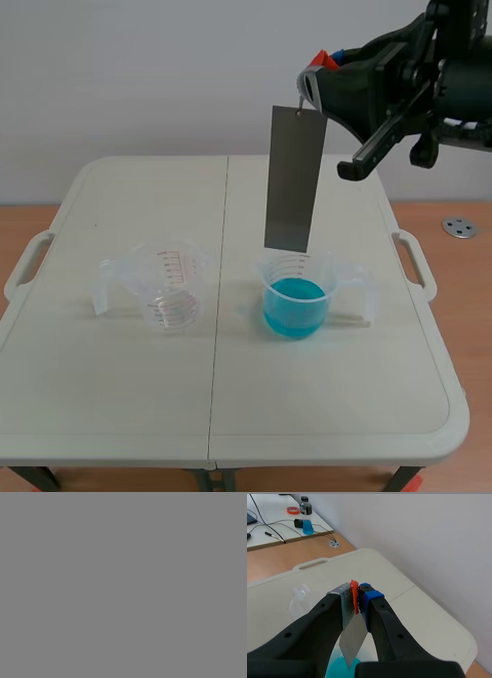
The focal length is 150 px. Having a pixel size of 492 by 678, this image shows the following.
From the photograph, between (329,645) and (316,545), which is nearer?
(329,645)

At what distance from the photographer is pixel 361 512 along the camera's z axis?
2.719ft

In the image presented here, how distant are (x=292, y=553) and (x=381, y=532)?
20.53 inches

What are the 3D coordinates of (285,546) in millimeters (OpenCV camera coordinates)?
(-513, -229, 883)

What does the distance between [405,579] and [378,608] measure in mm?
506

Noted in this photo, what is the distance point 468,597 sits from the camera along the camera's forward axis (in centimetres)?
57.6

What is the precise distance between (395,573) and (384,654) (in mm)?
529

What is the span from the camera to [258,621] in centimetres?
36.4

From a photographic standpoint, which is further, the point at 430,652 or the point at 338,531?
the point at 338,531

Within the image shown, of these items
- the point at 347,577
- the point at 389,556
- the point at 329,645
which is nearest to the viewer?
the point at 329,645

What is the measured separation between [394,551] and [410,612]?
388 millimetres

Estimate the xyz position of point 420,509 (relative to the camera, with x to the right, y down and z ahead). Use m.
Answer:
(0.191, -0.299, 0.584)

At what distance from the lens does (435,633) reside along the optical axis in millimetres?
447

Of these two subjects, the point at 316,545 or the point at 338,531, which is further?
the point at 338,531

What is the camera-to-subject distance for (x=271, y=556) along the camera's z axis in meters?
0.809

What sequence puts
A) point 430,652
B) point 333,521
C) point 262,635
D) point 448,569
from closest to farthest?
point 262,635, point 430,652, point 448,569, point 333,521

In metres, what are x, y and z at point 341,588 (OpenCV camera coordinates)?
(-0.022, 0.002, 0.113)

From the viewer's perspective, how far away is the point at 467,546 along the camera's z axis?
51.1cm

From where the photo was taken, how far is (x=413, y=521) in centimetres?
62.5

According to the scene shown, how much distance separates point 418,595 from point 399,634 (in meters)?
0.494

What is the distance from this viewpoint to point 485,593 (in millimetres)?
525

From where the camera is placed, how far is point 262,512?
1.042 metres

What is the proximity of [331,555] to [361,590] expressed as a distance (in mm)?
858
